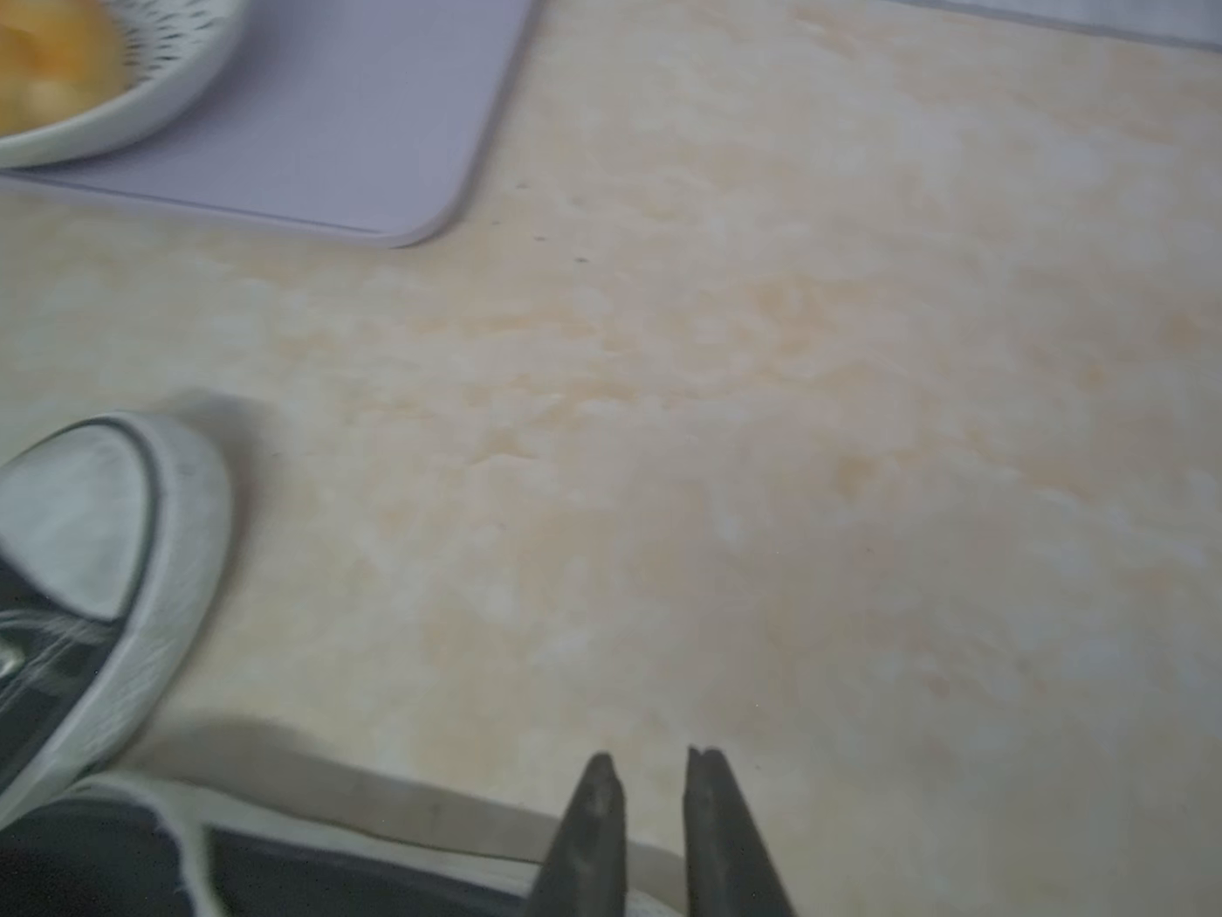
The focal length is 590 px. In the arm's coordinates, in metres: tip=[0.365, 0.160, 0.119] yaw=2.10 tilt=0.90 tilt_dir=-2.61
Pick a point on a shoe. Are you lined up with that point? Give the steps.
Shoe: at (10, 649)
Going straight down, the gripper lands at: (663, 738)
Offset right in the image ≈ -0.203 m
Offset up in the image ≈ 0.021 m
Image right, in the arm's axes = (cos(yaw), sin(yaw)) = (cos(2.10), sin(2.10)) = (-0.505, 0.863)
Image up, in the arm's axes = (-sin(yaw), cos(yaw)) = (-0.863, -0.505)
Move = offset right * image right + offset up * image up = -0.203 * (-0.505, 0.863) + 0.021 * (-0.863, -0.505) = (0.084, -0.186) m
New position = tip + move = (0.365, 0.160) + (0.084, -0.186) = (0.449, -0.026) m
Distance to move = sqrt(0.084^2 + (-0.186)^2) = 0.204 m
Lined up (within 0.02 m)? 0.204 >= 0.02, so no
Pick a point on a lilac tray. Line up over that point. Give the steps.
Lilac tray: at (335, 133)
Going straight down, the gripper lands at: (663, 738)
Offset right in the image ≈ -0.163 m
Offset up in the image ≈ 0.247 m
Image right, in the arm's axes = (cos(yaw), sin(yaw)) = (cos(2.10), sin(2.10)) = (-0.505, 0.863)
Image up, in the arm's axes = (-sin(yaw), cos(yaw)) = (-0.863, -0.505)
Move = offset right * image right + offset up * image up = -0.163 * (-0.505, 0.863) + 0.247 * (-0.863, -0.505) = (-0.131, -0.265) m
New position = tip + move = (0.365, 0.160) + (-0.131, -0.265) = (0.234, -0.105) m
Distance to move = sqrt((-0.131)^2 + (-0.265)^2) = 0.296 m
Lined up already (within 0.02 m)? 0.296 >= 0.02, so no
